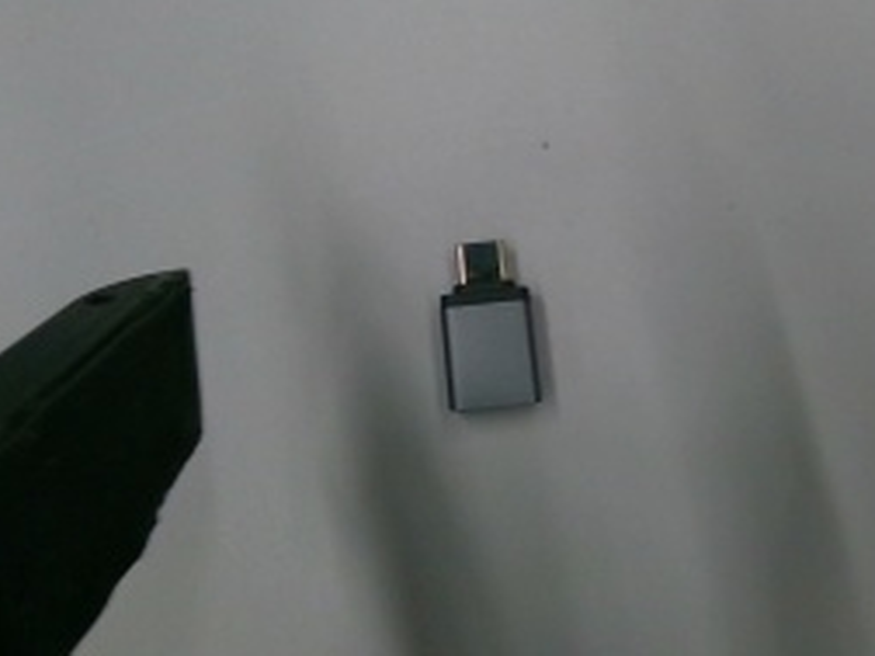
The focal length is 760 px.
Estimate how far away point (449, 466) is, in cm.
12.0
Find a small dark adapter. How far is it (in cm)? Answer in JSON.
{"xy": [491, 303], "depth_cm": 12.0}
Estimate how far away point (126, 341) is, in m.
0.08
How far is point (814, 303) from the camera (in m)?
0.12
